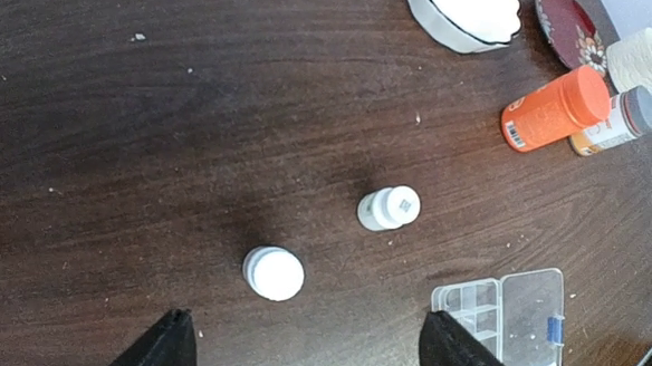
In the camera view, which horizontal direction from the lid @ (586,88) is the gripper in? left
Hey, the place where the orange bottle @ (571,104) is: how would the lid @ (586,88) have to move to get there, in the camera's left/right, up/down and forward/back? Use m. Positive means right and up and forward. (-0.013, -0.013, +0.008)
